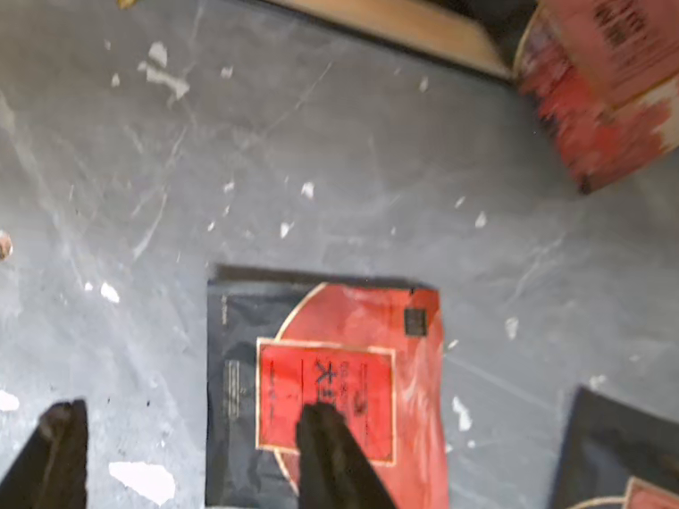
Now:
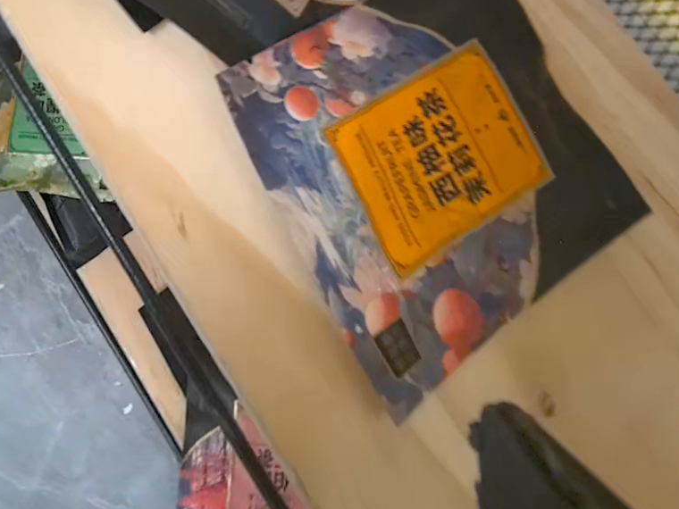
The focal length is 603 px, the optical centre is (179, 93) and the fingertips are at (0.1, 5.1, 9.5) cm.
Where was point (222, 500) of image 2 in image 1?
[582, 83]
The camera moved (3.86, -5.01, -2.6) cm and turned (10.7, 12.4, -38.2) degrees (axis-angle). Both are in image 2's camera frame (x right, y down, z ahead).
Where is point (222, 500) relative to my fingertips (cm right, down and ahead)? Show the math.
Same point in image 1: (582, 83)
Lens distortion: small, but non-square pixels can throw off triangulation
Depth by eye ≈ 24.8 cm
Right of the camera ≈ 1.7 cm
Down from the camera ≈ 15.6 cm
Offset = (right, down, depth) - fingertips = (1.7, 15.6, 24.8) - (0.1, 5.1, 9.5) = (1.6, 10.5, 15.3) cm
Between the fingers? no
